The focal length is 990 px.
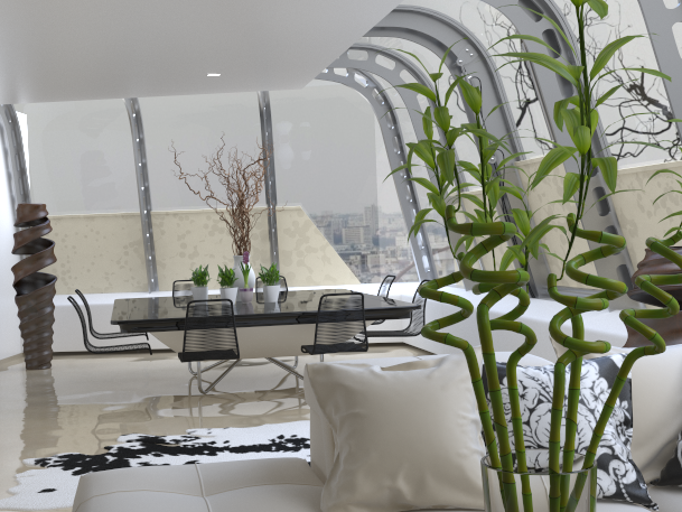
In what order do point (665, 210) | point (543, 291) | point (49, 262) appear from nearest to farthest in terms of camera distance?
1. point (665, 210)
2. point (543, 291)
3. point (49, 262)

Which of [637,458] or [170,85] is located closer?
[637,458]

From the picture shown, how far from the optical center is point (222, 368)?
10.4 metres

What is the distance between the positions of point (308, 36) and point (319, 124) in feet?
13.4

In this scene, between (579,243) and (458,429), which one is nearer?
(458,429)

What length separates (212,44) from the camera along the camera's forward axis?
7.84 m

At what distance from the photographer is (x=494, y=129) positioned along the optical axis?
865cm

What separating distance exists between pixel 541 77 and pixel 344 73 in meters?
4.41

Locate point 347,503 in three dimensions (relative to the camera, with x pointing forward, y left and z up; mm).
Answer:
(3106, -20, -773)

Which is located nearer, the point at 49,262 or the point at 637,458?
the point at 637,458

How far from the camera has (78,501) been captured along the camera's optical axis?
348cm

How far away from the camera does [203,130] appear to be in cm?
1183

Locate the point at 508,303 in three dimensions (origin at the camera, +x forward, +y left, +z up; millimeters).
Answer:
(8961, -1494, -420)

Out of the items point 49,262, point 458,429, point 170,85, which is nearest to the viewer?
point 458,429

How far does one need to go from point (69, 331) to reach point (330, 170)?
3.72 meters

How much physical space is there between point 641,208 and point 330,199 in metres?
5.60

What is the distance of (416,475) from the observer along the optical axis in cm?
310

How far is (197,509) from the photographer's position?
10.6 feet

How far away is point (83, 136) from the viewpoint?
11.9 meters

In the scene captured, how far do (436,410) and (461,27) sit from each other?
233 inches

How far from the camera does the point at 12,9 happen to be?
636 cm

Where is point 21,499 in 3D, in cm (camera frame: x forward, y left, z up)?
(521, 170, -130)

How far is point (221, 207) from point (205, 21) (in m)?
5.23
